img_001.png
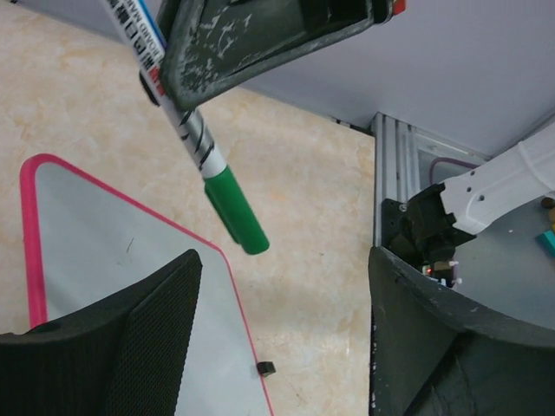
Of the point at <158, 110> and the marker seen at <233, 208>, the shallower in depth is the marker seen at <233, 208>.
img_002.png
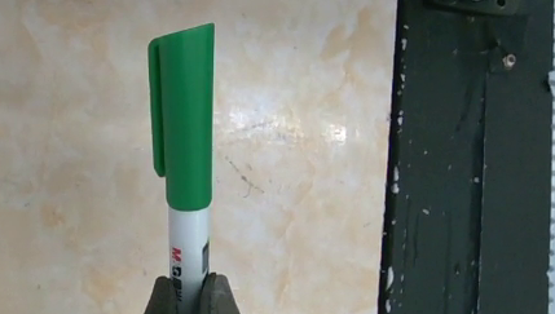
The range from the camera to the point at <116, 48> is 34.0 centimetres.
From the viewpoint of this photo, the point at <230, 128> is 35.4 centimetres away.
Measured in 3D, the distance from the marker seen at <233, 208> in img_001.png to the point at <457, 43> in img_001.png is 64.3 centimetres.
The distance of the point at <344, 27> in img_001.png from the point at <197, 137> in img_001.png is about 6.7 centimetres.
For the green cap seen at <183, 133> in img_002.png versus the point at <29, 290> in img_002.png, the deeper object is the point at <29, 290> in img_002.png.
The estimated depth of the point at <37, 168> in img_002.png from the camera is 31.1 centimetres.
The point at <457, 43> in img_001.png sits 62.4 centimetres from the camera.
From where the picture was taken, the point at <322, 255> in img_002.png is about 35.7 centimetres away.
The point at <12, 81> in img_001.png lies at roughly 54.6 centimetres from the camera.
